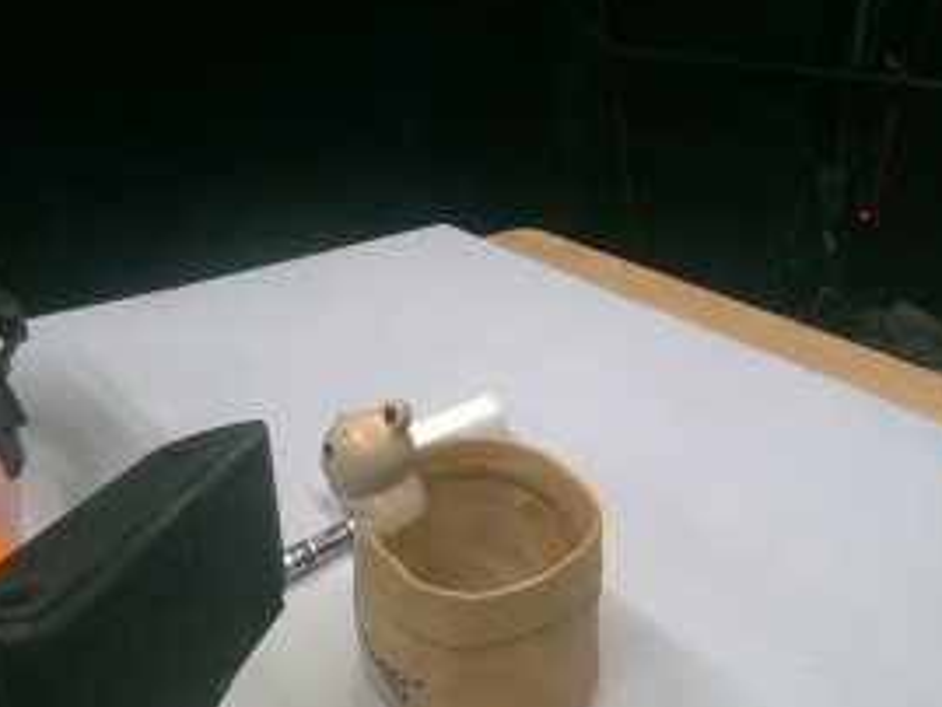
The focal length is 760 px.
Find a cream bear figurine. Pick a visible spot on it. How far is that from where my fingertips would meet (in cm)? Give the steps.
Where the fingertips would meet: at (618, 443), depth ≈ 11.2 cm
Cream bear figurine: at (369, 449), depth ≈ 21.3 cm
Ahead = object depth − fingertip depth = 21.3 − 11.2 = 10.1 cm
Right of the fingertips ≈ -6.1 cm
Down from the fingertips ≈ 0.8 cm
Distance = √(ahead² + right² + down²) = √(10.1² + (-6.1)² + 0.8²) = 11.8 cm
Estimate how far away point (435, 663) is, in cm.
20.7
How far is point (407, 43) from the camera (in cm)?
122.5
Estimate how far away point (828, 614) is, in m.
0.292
